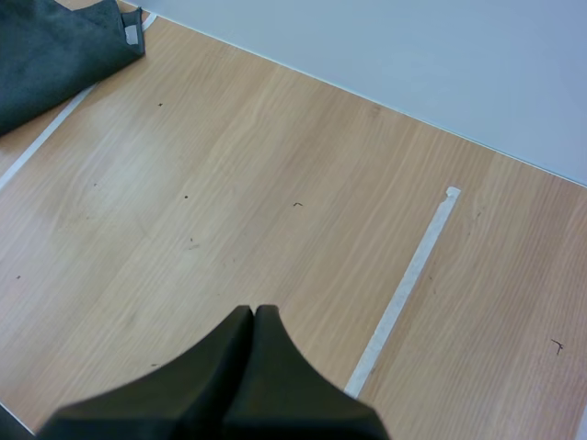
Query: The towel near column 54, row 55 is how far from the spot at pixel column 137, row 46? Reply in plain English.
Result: Straight-line distance, the spot at pixel column 137, row 46 to the towel near column 54, row 55: 10 cm.
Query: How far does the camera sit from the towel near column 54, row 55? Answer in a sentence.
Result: Along the camera's viewing axis, the towel near column 54, row 55 is 43 cm out.
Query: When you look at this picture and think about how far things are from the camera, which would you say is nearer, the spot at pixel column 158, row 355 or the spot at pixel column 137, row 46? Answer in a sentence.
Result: Looking at the spot at pixel column 158, row 355 and the spot at pixel column 137, row 46, the camera sits closer to the spot at pixel column 158, row 355.
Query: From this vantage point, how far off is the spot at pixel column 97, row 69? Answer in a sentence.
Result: Seen from the camera, the spot at pixel column 97, row 69 lies at a depth of 44 cm.
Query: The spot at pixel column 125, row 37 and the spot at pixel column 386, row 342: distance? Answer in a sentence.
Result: As the crow flies, the spot at pixel column 125, row 37 to the spot at pixel column 386, row 342 is 48 cm.
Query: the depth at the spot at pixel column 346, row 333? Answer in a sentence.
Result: In this image, the depth of the spot at pixel column 346, row 333 is roughly 31 cm.
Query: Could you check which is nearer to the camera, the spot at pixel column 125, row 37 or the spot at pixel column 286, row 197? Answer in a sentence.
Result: Checking the spot at pixel column 125, row 37 against the spot at pixel column 286, row 197, the one with less depth is the spot at pixel column 286, row 197.
